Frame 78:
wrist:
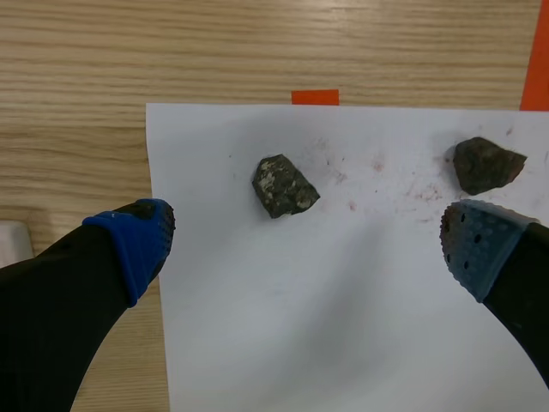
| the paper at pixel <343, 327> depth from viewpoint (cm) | 17 |
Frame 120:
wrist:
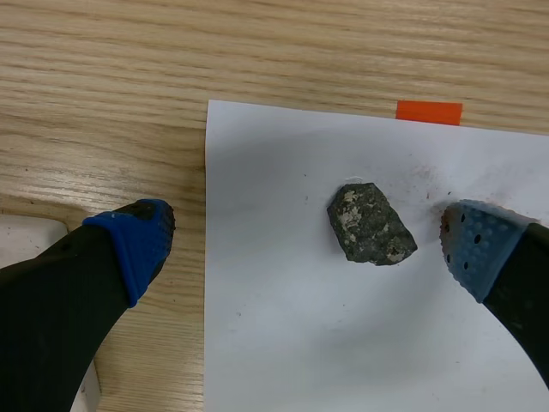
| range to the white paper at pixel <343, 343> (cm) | 15 |
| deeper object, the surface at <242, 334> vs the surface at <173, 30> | surface at <242, 334> |
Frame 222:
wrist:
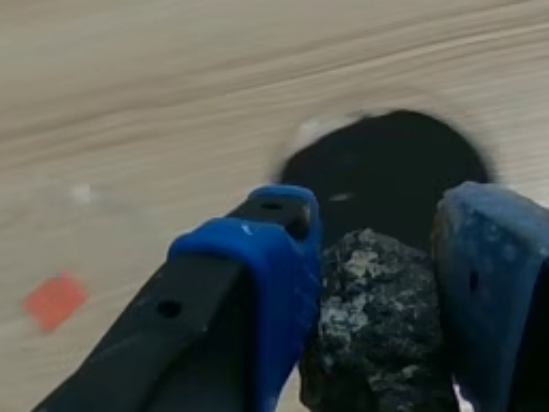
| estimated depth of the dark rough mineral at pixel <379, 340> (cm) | 14 |
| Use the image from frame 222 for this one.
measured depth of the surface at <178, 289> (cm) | 11 |
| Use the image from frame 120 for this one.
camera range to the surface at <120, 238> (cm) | 9 |
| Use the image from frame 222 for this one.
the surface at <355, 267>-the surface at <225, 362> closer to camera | surface at <225, 362> |
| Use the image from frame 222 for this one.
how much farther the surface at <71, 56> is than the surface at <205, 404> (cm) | 29 |
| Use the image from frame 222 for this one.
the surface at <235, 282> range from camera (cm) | 11 |
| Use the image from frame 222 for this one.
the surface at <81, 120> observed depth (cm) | 37 |
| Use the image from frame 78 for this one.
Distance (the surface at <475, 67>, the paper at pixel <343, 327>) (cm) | 13 |
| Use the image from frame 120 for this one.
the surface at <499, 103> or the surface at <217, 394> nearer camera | surface at <499, 103> |
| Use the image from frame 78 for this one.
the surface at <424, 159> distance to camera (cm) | 15 |
